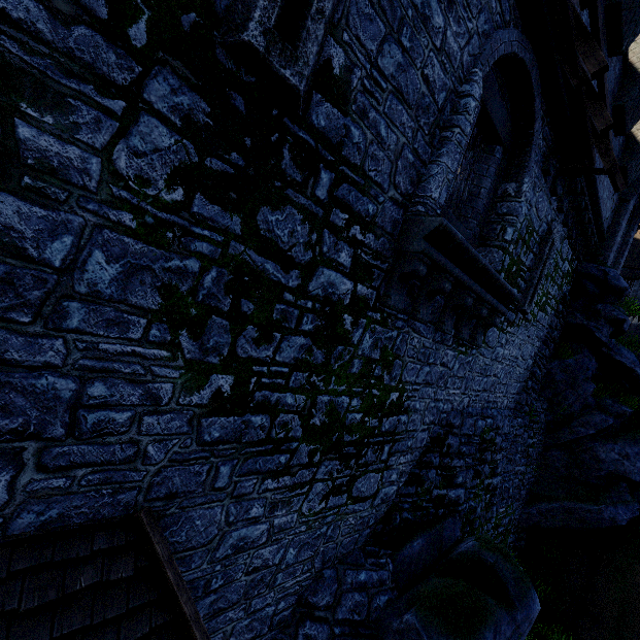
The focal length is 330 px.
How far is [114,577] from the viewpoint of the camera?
9.69 ft

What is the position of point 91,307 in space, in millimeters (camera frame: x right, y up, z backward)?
(-1761, 92, -2543)

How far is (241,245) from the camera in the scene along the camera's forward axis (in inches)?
128

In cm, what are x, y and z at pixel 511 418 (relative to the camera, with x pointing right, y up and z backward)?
(663, -344, -1136)

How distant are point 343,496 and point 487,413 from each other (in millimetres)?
5829

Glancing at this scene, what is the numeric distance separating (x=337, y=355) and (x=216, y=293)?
2.04m

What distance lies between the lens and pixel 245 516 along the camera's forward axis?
424 centimetres

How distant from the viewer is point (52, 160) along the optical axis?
219 cm

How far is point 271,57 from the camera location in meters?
2.82

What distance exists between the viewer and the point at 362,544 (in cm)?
666

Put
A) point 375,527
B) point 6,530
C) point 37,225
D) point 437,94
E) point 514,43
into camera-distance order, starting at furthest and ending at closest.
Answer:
point 375,527 > point 514,43 > point 437,94 > point 6,530 > point 37,225

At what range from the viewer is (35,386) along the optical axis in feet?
8.00

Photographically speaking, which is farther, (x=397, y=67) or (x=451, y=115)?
(x=451, y=115)

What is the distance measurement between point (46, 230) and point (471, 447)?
368 inches

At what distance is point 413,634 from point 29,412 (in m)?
6.53

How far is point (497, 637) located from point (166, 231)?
27.2ft

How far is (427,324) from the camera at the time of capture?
219 inches

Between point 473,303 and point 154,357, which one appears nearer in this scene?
point 154,357

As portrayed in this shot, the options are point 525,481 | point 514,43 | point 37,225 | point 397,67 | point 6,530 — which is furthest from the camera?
point 525,481

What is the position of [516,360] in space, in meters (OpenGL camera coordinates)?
(6.30, -1.30, -10.52)

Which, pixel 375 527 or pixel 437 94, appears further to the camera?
pixel 375 527

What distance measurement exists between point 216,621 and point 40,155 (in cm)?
561

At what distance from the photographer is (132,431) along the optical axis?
2.99 m
